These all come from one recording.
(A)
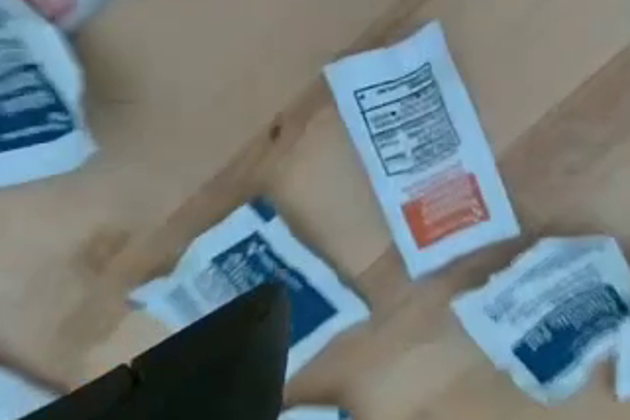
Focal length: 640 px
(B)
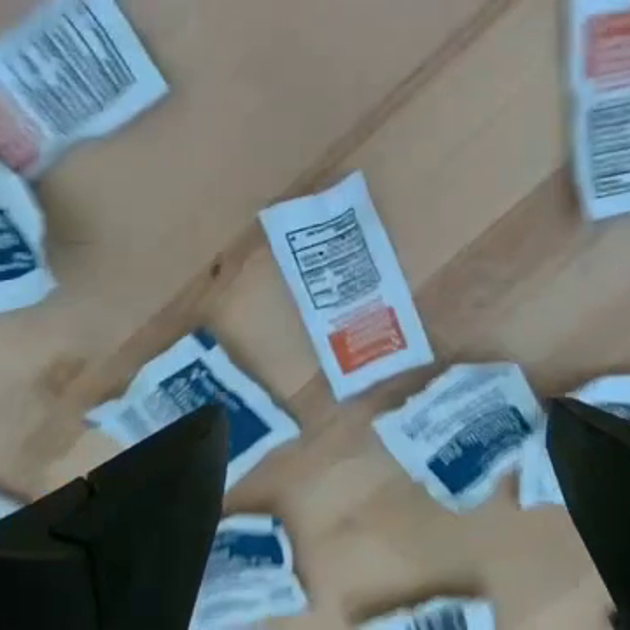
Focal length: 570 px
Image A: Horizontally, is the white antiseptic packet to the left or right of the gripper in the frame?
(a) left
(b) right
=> b
